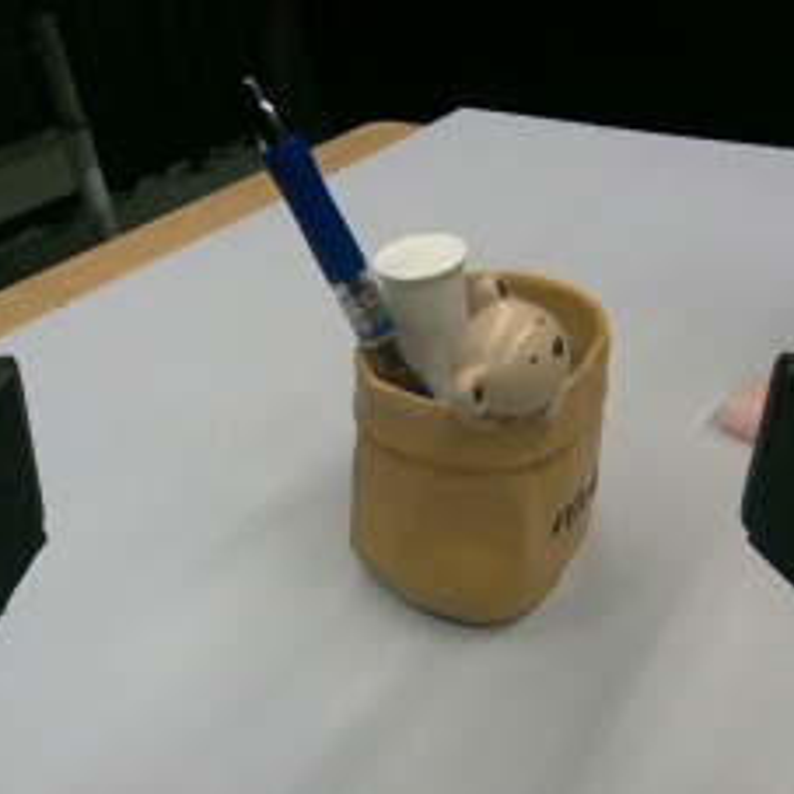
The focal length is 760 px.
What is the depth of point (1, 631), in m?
0.25
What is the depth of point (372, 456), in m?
0.21
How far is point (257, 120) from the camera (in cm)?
18.4
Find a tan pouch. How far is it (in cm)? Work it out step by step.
Pixel: (473, 498)
Edge pixels: (356, 444), (597, 450)
Span in the image = √((597 - 356)² + (450 - 444)²) = 241 px
Actual span ≈ 6.8 cm
Depth = focal length × actual span / span in the image = 760 × 6.8 / 241 = 21.4 cm
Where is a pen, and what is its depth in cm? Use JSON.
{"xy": [288, 148], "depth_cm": 18.5}
